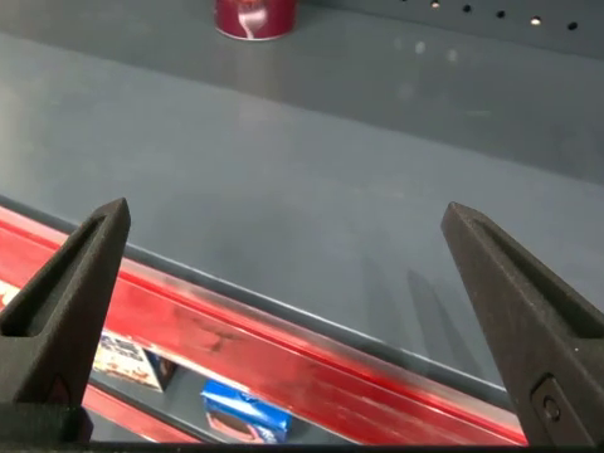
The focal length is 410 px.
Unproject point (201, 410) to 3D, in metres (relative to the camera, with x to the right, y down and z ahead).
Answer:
(-0.129, 0.236, 0.513)

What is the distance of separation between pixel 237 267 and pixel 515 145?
0.173 m

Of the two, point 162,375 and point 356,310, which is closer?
point 356,310

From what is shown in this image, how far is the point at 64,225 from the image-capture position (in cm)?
18.8

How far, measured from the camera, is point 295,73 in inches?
10.79

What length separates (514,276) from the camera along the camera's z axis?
0.097 m

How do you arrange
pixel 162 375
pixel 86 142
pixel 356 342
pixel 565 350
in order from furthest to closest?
pixel 162 375
pixel 86 142
pixel 356 342
pixel 565 350

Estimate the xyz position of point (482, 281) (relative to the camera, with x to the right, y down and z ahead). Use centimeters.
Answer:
(4.4, 1.4, 10.7)

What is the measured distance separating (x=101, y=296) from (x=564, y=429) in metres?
0.100

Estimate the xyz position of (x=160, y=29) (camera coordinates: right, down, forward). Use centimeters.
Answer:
(-10.7, -14.8, 29.8)

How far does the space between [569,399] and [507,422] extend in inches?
3.41

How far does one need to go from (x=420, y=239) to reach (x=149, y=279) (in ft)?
0.411

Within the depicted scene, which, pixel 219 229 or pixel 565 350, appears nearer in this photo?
pixel 565 350

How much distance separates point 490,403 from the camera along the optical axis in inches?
6.15

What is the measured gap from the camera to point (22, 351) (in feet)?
0.218

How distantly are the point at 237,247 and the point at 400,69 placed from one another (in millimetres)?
178

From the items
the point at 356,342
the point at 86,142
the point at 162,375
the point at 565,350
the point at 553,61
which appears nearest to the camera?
the point at 565,350

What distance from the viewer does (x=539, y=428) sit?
0.087 m

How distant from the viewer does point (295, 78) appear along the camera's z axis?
270mm

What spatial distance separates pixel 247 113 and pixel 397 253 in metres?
0.123

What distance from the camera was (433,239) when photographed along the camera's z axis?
199mm

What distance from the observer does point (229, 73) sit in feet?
0.884

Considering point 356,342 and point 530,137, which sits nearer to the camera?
point 356,342
